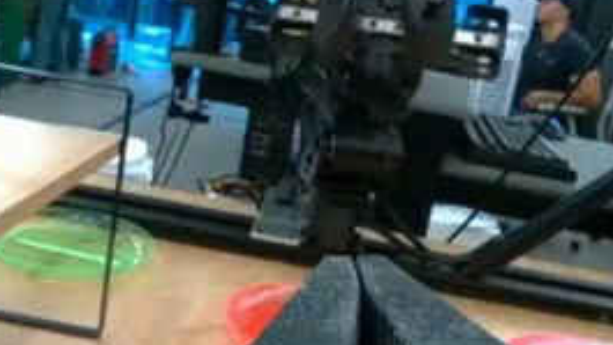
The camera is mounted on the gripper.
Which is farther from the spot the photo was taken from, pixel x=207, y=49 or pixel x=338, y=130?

pixel x=207, y=49

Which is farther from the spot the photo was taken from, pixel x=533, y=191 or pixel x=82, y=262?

pixel x=533, y=191

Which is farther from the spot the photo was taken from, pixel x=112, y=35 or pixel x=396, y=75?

pixel x=112, y=35

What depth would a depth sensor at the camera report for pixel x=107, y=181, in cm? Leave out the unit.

84.4

